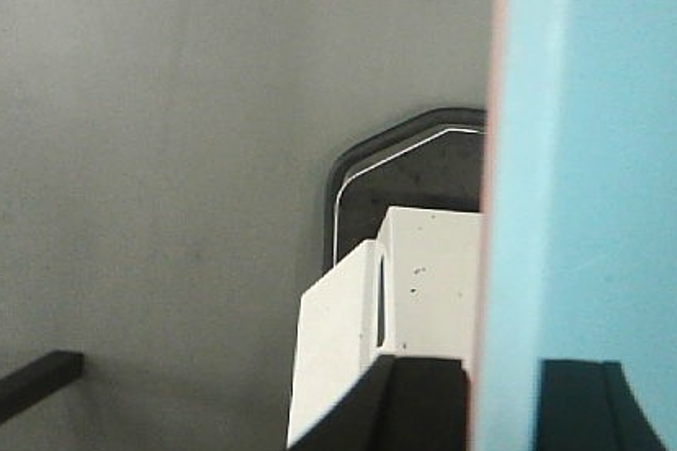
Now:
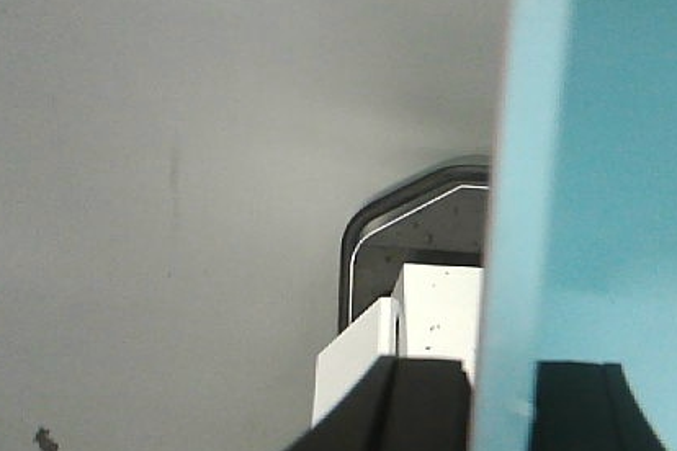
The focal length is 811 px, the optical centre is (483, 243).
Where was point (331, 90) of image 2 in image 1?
[306, 21]
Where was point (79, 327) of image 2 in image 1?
[48, 258]
